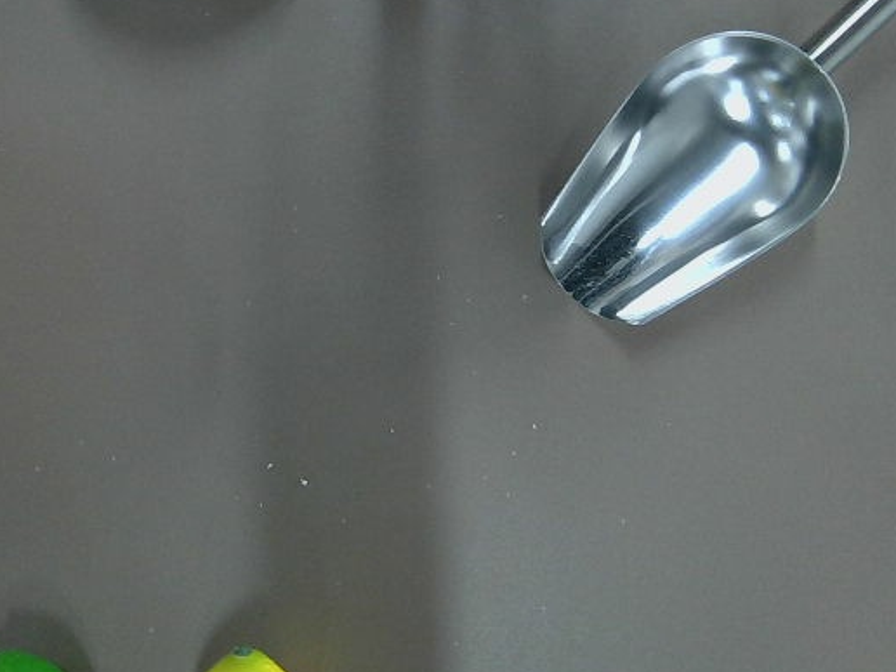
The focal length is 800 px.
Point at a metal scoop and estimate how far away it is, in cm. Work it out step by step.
Location: (719, 157)
Endpoints: (729, 33), (832, 187)
Size in the image = sqrt((832 - 729)^2 + (187 - 33)^2) = 185 px
Actual size ≈ 8.3 cm
Depth = focal length * actual size / size in the image = 800 * 8.3 / 185 = 35.9 cm
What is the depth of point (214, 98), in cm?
42.3
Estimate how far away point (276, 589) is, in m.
0.397
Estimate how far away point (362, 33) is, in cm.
42.0
